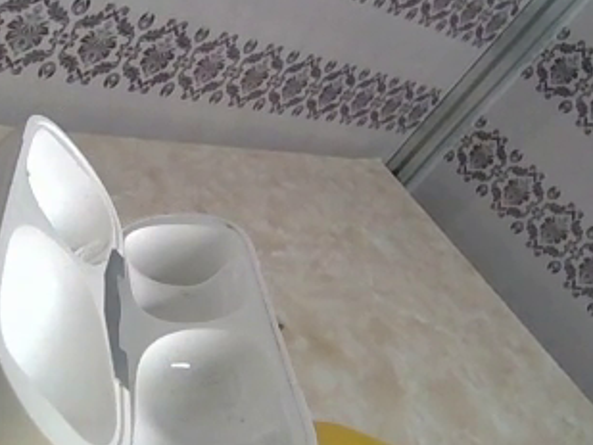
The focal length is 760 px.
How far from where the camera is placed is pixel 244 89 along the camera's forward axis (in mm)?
680

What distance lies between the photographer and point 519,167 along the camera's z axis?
0.907m

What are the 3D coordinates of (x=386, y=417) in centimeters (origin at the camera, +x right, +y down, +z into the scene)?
(6.2, 13.8, 55.3)

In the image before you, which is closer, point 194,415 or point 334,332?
point 194,415

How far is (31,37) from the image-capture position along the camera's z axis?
0.493 m

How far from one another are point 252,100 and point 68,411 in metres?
0.645

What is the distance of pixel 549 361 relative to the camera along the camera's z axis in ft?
2.608

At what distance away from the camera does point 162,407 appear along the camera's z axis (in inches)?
3.23

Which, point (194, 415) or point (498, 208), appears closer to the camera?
point (194, 415)

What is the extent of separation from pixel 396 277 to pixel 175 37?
305 millimetres

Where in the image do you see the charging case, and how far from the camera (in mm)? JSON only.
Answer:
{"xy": [202, 424], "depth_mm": 82}

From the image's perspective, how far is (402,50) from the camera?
793 millimetres

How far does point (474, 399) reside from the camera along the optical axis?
64.8cm

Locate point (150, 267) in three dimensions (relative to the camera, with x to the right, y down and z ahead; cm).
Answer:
(-2.1, 0.6, 10.6)

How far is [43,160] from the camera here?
96 mm

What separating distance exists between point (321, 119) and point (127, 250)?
703 mm

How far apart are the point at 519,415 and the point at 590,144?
1.101 feet

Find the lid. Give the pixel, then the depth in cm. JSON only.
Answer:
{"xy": [31, 298], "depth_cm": 7.4}

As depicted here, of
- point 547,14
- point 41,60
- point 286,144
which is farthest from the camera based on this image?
point 547,14
